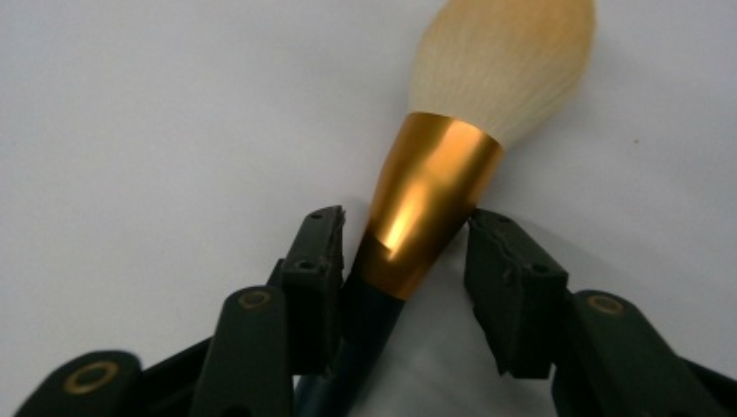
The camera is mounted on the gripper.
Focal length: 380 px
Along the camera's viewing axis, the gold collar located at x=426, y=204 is 8.1 cm out.
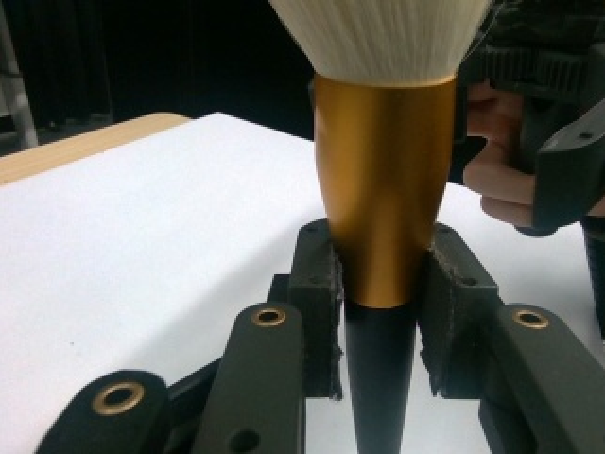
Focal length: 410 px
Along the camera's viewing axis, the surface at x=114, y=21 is 139.4 cm out.
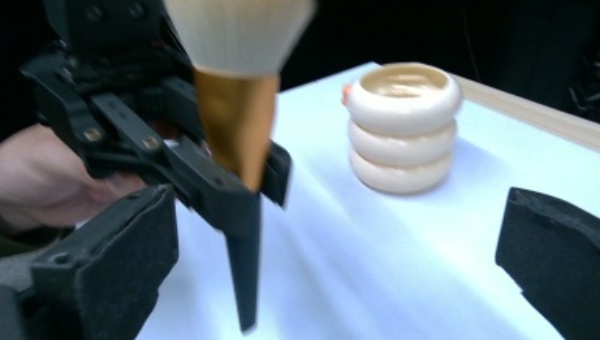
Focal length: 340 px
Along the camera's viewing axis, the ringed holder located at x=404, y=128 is 27.9 cm out.
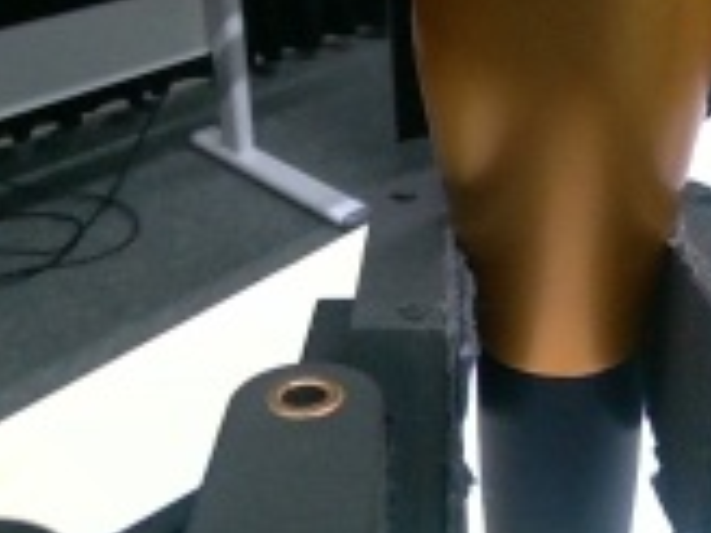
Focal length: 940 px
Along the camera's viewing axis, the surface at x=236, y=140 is 199.5 cm out.
